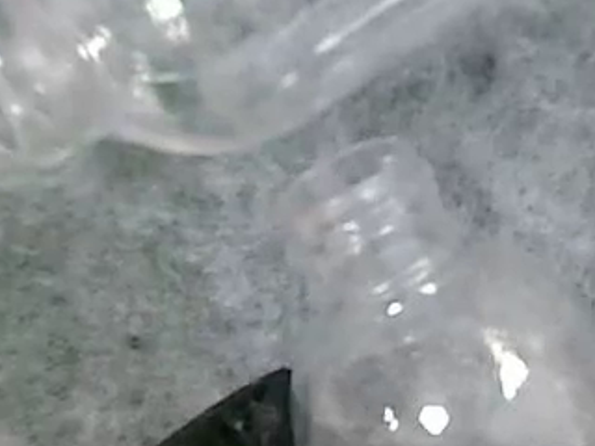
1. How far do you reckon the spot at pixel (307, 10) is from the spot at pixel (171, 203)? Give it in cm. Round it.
That's roughly 3 centimeters.
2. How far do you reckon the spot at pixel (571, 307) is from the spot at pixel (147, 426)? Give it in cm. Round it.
That's roughly 7 centimeters.
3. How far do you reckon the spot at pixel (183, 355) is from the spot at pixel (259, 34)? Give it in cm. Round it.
That's roughly 5 centimeters.
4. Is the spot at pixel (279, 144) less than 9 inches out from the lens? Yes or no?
Yes
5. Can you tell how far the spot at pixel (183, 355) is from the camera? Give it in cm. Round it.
About 13 centimeters.
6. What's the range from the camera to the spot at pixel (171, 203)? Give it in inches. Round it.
That's 5 inches.
